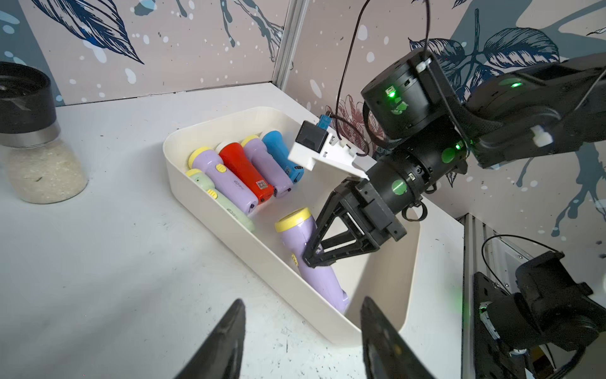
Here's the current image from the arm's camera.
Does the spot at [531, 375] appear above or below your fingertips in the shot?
below
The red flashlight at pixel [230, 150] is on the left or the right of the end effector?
left
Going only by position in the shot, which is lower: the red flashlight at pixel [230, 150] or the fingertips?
the fingertips
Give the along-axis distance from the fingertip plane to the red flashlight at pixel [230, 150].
28 cm
